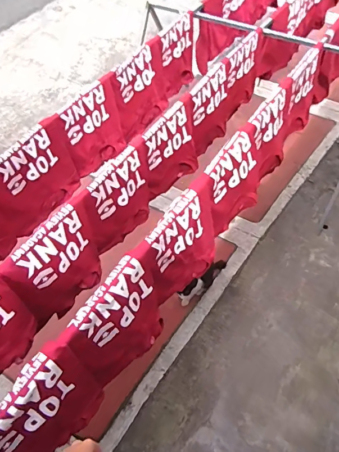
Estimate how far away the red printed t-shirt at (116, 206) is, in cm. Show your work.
Edge pixels: (131, 145), (99, 254)
Physical span ≈ 41.5 cm
Apparent span = √((131 - 99)² + (254 - 145)²) = 114 px
Focal length ≈ 370 px
Distance = focal length · physical span / apparent span = 370 · 41.5 / 114 = 134.7 cm
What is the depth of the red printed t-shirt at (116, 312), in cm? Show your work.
Edge pixels: (150, 273), (78, 359)
Physical span ≈ 32.5 cm
Apparent span = √((150 - 78)² + (359 - 273)²) = 112 px
Distance = focal length · physical span / apparent span = 370 · 32.5 / 112 = 107.4 cm
